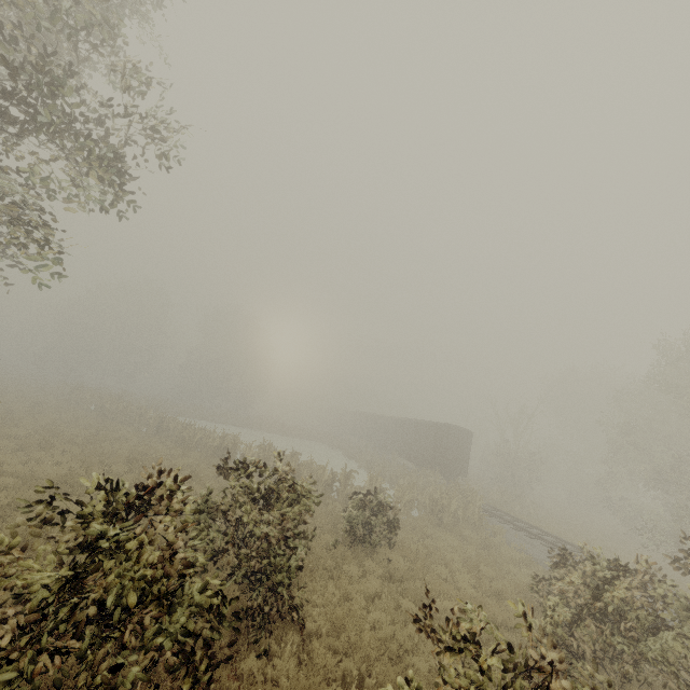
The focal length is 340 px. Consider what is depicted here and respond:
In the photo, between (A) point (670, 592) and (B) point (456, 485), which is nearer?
(A) point (670, 592)

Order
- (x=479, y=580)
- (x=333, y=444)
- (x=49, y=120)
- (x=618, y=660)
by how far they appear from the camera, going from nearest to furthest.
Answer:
(x=49, y=120)
(x=618, y=660)
(x=479, y=580)
(x=333, y=444)

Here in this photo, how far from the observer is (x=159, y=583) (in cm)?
357

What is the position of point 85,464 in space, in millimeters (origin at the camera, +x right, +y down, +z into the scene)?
(-10017, 4602, 13328)

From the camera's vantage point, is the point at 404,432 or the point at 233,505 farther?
the point at 404,432

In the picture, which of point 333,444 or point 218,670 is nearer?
point 218,670

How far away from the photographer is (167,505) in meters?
4.55

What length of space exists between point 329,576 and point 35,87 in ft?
39.7

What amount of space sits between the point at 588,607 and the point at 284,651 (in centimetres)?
585

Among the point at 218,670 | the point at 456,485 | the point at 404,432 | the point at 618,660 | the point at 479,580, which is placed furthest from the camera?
the point at 404,432

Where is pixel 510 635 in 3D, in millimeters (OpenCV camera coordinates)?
(3931, 6902, 8195)

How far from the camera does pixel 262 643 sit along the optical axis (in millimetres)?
5988

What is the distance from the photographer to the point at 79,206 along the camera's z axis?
6598 millimetres

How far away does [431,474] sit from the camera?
25.1 meters

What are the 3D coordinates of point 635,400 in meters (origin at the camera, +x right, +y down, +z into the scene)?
(21.13, 4.04, 25.09)

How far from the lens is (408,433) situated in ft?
106

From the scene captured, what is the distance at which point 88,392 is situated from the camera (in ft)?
92.0

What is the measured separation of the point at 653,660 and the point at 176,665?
8797mm
